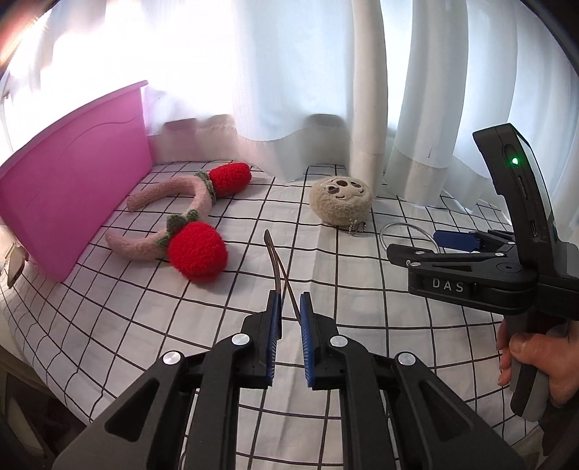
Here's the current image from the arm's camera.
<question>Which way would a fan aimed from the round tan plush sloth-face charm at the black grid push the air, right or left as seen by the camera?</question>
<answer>left</answer>
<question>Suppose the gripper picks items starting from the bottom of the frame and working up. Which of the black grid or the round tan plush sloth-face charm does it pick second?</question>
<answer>the round tan plush sloth-face charm</answer>
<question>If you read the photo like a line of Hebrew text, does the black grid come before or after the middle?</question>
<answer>after</answer>
